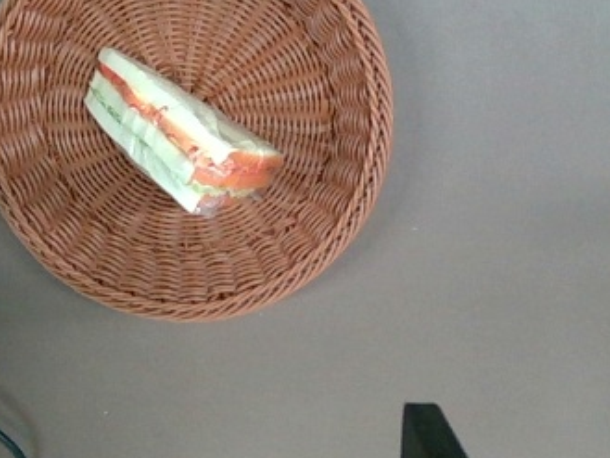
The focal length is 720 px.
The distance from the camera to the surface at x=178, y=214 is 55.1 cm.
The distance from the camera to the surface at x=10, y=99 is 49.9 cm.
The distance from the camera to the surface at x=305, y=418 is 62.1 cm.
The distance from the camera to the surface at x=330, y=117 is 53.6 cm.
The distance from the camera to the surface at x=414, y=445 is 13.9 cm.
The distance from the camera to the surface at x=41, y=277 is 57.6 cm.
